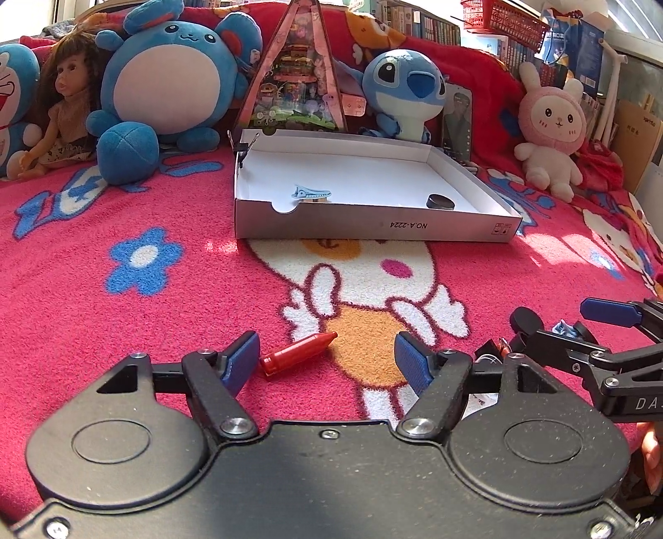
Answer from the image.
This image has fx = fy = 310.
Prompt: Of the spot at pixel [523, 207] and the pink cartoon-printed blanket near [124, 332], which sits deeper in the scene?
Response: Of the two, the spot at pixel [523, 207] and the pink cartoon-printed blanket near [124, 332], the farther is the spot at pixel [523, 207].

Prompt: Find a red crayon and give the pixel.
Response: [298, 353]

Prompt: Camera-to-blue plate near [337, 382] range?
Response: This image doesn't seem to have a blue plate in it.

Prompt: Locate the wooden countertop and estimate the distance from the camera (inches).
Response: This photo doesn't show any wooden countertop.

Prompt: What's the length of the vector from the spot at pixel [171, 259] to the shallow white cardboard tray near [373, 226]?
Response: Going straight from the spot at pixel [171, 259] to the shallow white cardboard tray near [373, 226] covers 6.4 inches.

